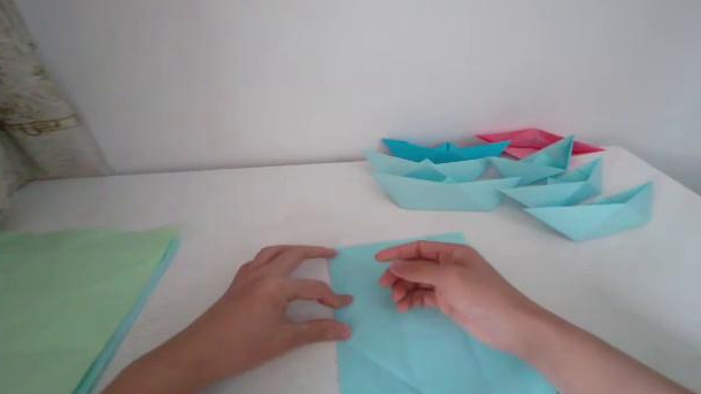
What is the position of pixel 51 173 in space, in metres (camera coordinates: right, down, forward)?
(-0.399, -0.047, 0.517)

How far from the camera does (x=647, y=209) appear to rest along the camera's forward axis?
42.1 cm

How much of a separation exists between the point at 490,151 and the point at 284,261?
35.0cm

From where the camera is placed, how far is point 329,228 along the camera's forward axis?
0.445m

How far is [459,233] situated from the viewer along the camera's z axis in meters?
0.421

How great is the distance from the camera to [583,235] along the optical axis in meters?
0.407

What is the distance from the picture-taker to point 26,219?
1.618 feet

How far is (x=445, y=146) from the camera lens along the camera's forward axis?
1.785 feet

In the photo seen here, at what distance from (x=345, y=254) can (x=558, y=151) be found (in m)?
0.348

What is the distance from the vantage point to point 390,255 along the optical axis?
0.361 meters

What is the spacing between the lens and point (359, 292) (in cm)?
37.1

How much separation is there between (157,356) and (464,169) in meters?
0.386

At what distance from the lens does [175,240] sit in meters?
0.437

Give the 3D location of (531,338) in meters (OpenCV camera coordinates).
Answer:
(0.124, 0.122, 0.272)

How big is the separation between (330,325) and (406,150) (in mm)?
319

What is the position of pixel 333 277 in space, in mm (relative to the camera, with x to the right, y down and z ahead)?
(-15, 99, 389)
